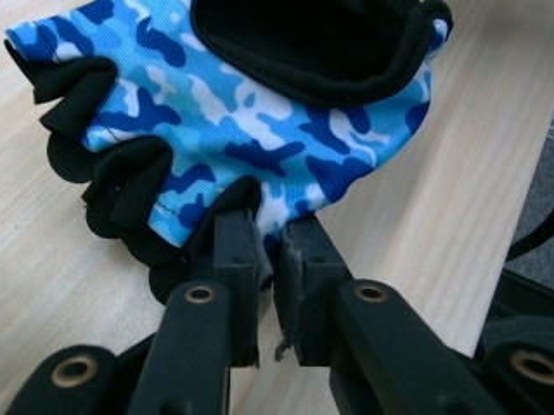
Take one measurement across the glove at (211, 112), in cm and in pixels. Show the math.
Physical span ≈ 10.2 cm
Opposite edges: (56, 169), (451, 25)
Span in pixels = sqrt((451 - 56)^2 + (169 - 25)^2) = 420 px
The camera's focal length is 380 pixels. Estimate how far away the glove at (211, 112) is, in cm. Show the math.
Distance = focal length * physical span / span in pixels = 380 * 10.2 / 420 = 9.2 cm
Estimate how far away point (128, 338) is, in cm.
11.1
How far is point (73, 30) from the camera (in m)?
0.086
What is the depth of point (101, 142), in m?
0.090
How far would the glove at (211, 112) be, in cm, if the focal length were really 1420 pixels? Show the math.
Distance = focal length * physical span / span in pixels = 1420 * 10.2 / 420 = 34.5 cm
